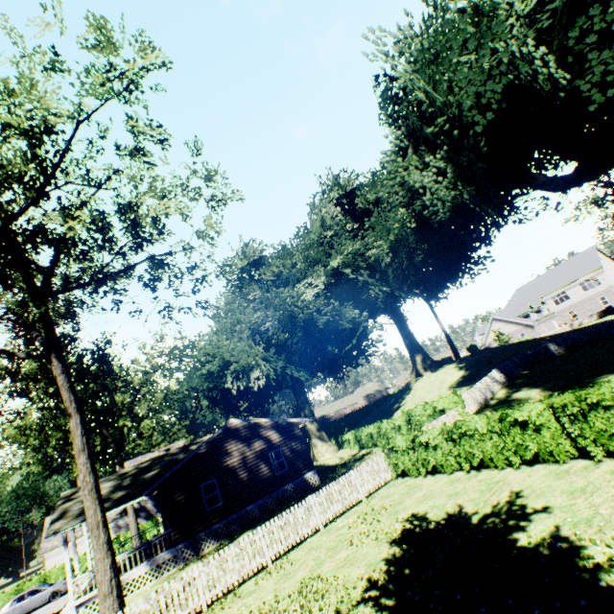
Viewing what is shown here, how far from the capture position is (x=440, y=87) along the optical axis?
41.6ft

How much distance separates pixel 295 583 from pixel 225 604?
9.36ft

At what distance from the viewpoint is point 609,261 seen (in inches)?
2281

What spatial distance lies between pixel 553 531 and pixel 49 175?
18.6 meters

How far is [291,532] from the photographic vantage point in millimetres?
12664

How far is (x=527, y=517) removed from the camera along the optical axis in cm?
761

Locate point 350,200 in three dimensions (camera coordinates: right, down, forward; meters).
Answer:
(5.67, -13.88, 39.84)

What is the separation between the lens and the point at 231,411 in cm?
3484

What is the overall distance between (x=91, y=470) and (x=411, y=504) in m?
12.5

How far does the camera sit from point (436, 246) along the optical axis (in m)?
33.8

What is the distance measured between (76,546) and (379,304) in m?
32.0

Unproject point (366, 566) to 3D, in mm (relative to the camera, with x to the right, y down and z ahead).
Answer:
(1680, 7390, 8742)

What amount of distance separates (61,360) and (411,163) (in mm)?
21121

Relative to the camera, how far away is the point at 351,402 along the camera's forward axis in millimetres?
67688

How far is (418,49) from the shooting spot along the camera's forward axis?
1800 cm

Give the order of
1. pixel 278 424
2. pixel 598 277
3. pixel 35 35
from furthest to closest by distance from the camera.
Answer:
pixel 598 277
pixel 278 424
pixel 35 35

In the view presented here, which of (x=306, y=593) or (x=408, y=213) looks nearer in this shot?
(x=306, y=593)

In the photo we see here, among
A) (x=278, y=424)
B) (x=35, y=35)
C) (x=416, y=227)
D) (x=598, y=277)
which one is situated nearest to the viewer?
(x=35, y=35)

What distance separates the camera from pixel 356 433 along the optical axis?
30.2m

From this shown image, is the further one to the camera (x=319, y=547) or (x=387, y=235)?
(x=387, y=235)

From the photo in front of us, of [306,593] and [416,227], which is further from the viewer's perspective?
[416,227]

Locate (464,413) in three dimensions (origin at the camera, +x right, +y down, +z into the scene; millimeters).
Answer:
(10209, 6858, 19859)

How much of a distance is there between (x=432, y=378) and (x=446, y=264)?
1372 cm
